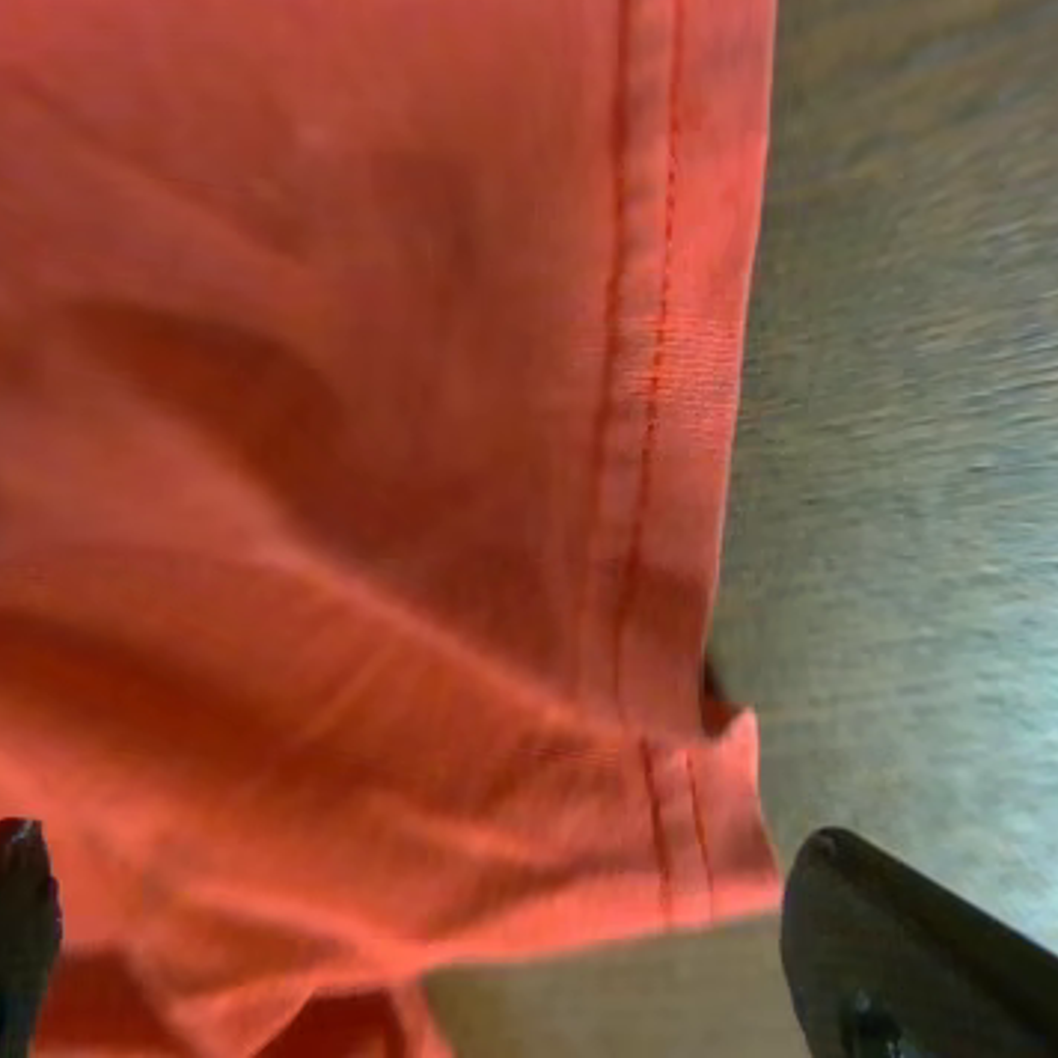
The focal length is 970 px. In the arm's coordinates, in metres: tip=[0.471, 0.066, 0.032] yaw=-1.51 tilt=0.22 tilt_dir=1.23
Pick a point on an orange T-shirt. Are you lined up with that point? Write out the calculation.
Orange T-shirt: at (108, 346)
Spot straight below the gripper: (476, 690)
Error right in the picture: about -0.047 m
Error up in the picture: about 0.044 m
Picture right, in the arm's axes = (cos(yaw), sin(yaw)) = (cos(-1.51), sin(-1.51)) = (0.061, -0.998)
Picture up, in the arm's axes = (-sin(yaw), cos(yaw)) = (0.998, 0.061)
Move = error right * picture right + error up * picture up = -0.047 * (0.061, -0.998) + 0.044 * (0.998, 0.061) = (0.041, 0.050) m
New position = tip + move = (0.471, 0.066) + (0.041, 0.050) = (0.512, 0.116) m
Distance to move = sqrt(0.041^2 + 0.050^2) = 0.065 m
Lined up (within 0.02 m)? 0.065 >= 0.02, so no
